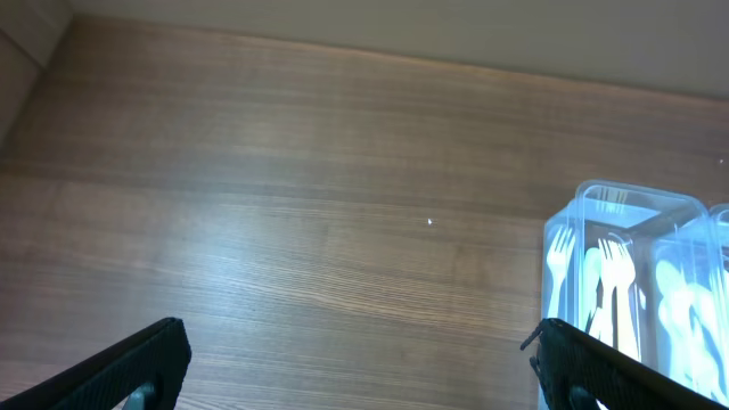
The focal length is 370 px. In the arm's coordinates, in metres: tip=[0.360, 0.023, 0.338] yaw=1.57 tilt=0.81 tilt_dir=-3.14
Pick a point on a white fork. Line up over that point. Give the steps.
White fork: pixel (563, 243)
Where the gripper would land: (364, 342)
Gap right in the image ~ 0.250 m
Gap up in the image ~ 0.119 m
Image right, in the arm's axes = (cos(yaw), sin(yaw)) = (cos(1.57), sin(1.57)) = (0.001, 1.000)
Image up, in the arm's axes = (-sin(yaw), cos(yaw)) = (-1.000, 0.001)
Move = gap right * image right + gap up * image up = 0.250 * (0.001, 1.000) + 0.119 * (-1.000, 0.001) = (-0.119, 0.250) m
Goal = tip + move = (0.360, 0.023) + (-0.119, 0.250) = (0.241, 0.273) m
Length of the move = sqrt((-0.119)**2 + 0.250**2) = 0.277 m
Lined up before moving (within 0.02 m)? 0.277 >= 0.02, so no
